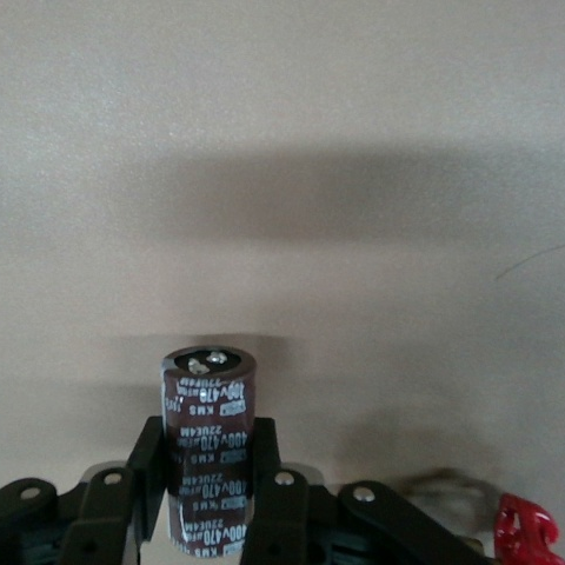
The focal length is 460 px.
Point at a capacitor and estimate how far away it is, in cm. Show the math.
Position in the image: (206, 379)
Opposite edges: (168, 451), (251, 451)
Span in the image = 251 - 168 = 83 px
Actual span ≈ 2.5 cm
Distance from the camera = focal length * actual span / span in the image = 460 * 2.5 / 83 = 13.9 cm
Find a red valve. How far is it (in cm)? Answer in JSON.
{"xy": [525, 530], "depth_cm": 14.7}
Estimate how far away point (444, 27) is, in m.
0.142
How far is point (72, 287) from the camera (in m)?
0.169
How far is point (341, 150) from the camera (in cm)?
15.3
